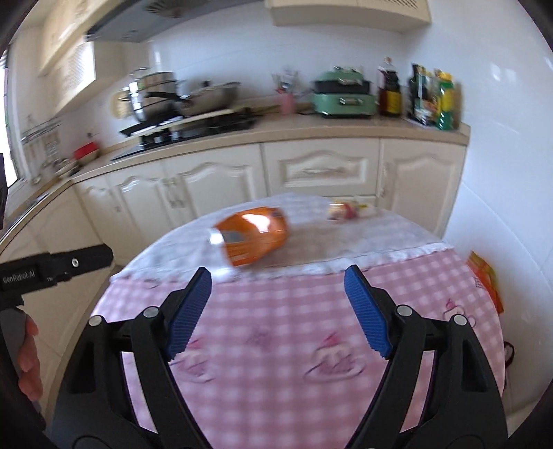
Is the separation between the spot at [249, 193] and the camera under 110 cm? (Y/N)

Y

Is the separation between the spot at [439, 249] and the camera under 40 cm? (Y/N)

Y

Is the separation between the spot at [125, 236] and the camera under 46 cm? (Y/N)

N

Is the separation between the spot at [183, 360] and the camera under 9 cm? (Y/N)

N

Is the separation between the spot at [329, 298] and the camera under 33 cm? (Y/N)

Y

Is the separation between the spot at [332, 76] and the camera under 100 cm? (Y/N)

Y

